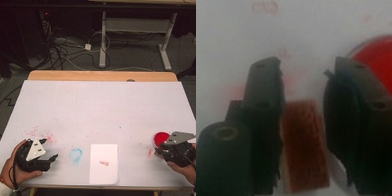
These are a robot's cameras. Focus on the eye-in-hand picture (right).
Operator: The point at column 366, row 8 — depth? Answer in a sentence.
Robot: From the viewpoint of this photo, the point at column 366, row 8 is 0.174 m away.
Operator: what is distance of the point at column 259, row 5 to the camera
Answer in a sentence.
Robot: The camera is separated from the point at column 259, row 5 by 0.163 m.
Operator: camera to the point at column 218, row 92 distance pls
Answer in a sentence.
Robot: The point at column 218, row 92 is at a depth of 0.146 m.
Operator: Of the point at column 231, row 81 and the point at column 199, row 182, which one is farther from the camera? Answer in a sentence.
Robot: Given the point at column 199, row 182 and the point at column 231, row 81, the farther one from the lens is the point at column 231, row 81.
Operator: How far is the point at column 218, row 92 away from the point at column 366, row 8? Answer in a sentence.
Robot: The point at column 366, row 8 lies at a distance from the point at column 218, row 92 of about 0.094 m.
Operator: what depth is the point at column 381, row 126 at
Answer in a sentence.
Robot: The point at column 381, row 126 has a depth from the camera of 0.077 m.
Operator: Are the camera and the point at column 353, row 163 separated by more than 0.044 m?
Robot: Yes
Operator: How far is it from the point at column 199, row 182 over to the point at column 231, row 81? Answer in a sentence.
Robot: The point at column 199, row 182 and the point at column 231, row 81 sit about 0.093 m from each other.
